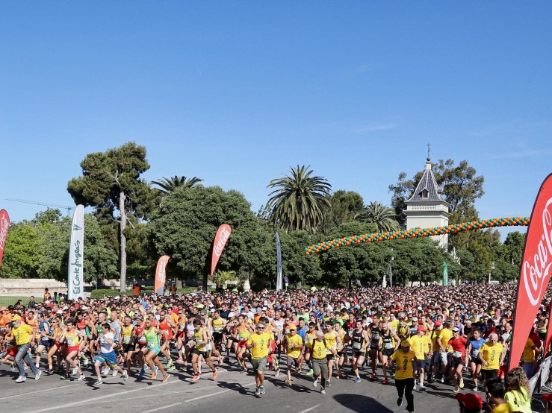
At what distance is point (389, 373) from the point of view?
17614 millimetres

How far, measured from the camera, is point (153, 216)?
170 ft

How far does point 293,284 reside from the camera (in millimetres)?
65441

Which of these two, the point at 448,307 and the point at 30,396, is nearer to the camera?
the point at 30,396

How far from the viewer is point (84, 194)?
65.8 m

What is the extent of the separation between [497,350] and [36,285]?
5086cm

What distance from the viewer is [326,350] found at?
47.3ft

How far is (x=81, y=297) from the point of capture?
1032 inches

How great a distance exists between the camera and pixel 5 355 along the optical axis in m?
16.4

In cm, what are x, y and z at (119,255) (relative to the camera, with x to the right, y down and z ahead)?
(-1765, 554, 7003)

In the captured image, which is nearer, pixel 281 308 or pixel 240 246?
pixel 281 308

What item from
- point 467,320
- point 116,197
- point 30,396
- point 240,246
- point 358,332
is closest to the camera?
point 30,396

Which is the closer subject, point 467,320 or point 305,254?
point 467,320

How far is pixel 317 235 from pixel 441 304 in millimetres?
44274

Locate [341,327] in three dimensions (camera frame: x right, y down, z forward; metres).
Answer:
(1.92, 3.57, 18.55)

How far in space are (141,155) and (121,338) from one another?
5207 cm

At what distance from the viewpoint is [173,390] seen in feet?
48.0

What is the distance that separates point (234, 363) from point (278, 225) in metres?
52.0

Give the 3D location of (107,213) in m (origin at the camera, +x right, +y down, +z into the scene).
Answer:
(-19.17, 0.81, 70.58)

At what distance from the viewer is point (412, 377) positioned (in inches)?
485

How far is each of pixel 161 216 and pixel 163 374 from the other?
116 feet

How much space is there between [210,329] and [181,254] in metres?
33.0

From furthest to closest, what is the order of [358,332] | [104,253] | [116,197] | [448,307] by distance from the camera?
1. [116,197]
2. [104,253]
3. [448,307]
4. [358,332]
